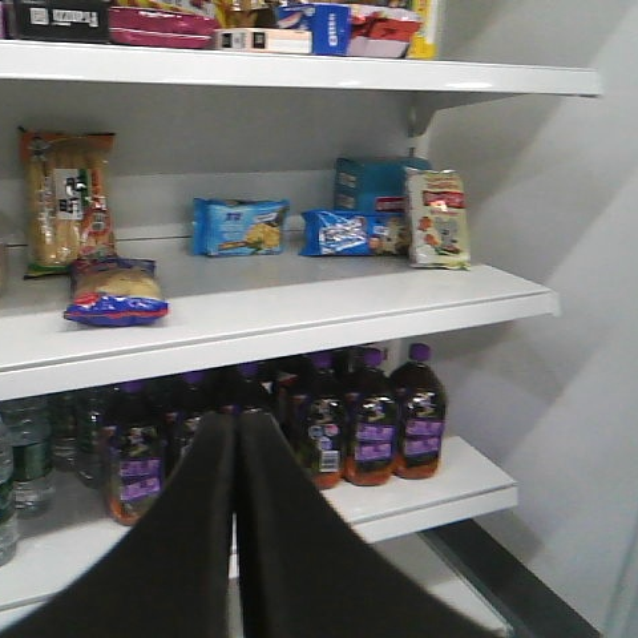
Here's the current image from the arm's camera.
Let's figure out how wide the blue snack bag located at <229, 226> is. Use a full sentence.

The blue snack bag located at <229, 226> has a width of 3.4 inches.

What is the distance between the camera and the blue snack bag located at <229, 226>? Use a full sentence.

The distance from the camera to the blue snack bag located at <229, 226> comes out to 39.5 inches.

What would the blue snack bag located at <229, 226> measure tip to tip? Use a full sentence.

The overall length of the blue snack bag located at <229, 226> works out to 5.6 inches.

